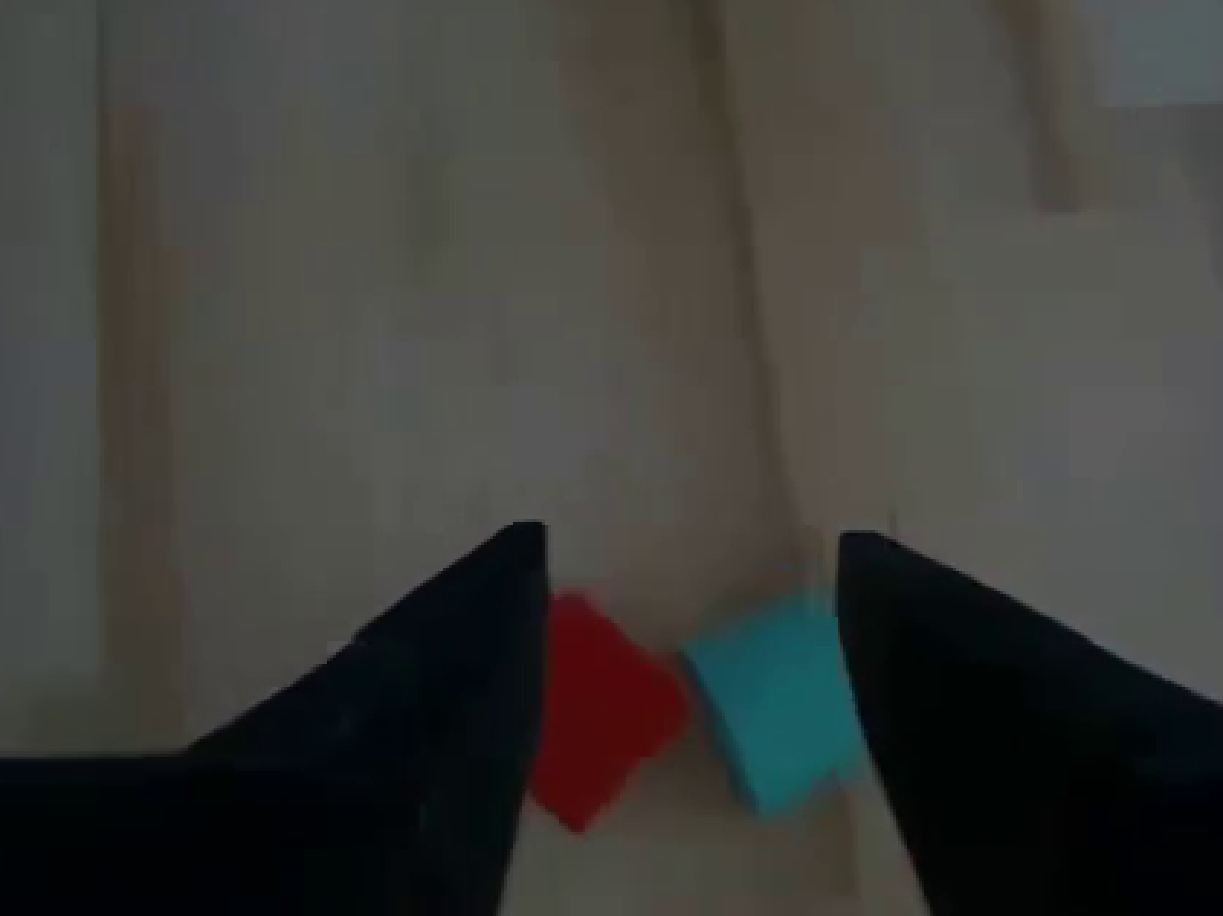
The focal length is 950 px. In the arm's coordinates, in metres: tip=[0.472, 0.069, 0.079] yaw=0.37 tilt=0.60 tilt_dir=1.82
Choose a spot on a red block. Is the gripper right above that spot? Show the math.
Red block: at (615, 702)
Where the gripper would land: (633, 596)
Offset right in the picture ≈ -0.006 m
Offset up in the picture ≈ -0.019 m
Picture right, in the arm's axes = (cos(yaw), sin(yaw)) = (cos(0.37), sin(0.37)) = (0.932, 0.362)
Picture up, in the arm's axes = (-sin(yaw), cos(yaw)) = (-0.362, 0.932)
Move = offset right · picture right + offset up · picture up = -0.006 · (0.932, 0.362) + (-0.019) · (-0.362, 0.932) = (0.001, -0.020) m
Target = tip + move = (0.472, 0.069) + (0.001, -0.020) = (0.473, 0.049) m
Distance to move = √(0.001² + (-0.020)²) = 0.02002 m
Lined up (within 0.02 m)? 0.02002 ≥ 0.02, so no
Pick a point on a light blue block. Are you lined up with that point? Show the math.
Light blue block: at (769, 673)
Where the gripper would land: (633, 596)
Offset right in the picture ≈ 0.024 m
Offset up in the picture ≈ -0.015 m
Picture right, in the arm's axes = (cos(yaw), sin(yaw)) = (cos(0.37), sin(0.37)) = (0.932, 0.362)
Picture up, in the arm's axes = (-sin(yaw), cos(yaw)) = (-0.362, 0.932)
Move = offset right · picture right + offset up · picture up = 0.024 · (0.932, 0.362) + (-0.015) · (-0.362, 0.932) = (0.028, -0.005) m
Target = tip + move = (0.472, 0.069) + (0.028, -0.005) = (0.500, 0.064) m
Distance to move = √(0.028² + (-0.005)²) = 0.028 m
Lined up (within 0.02 m)? 0.028 ≥ 0.02, so no
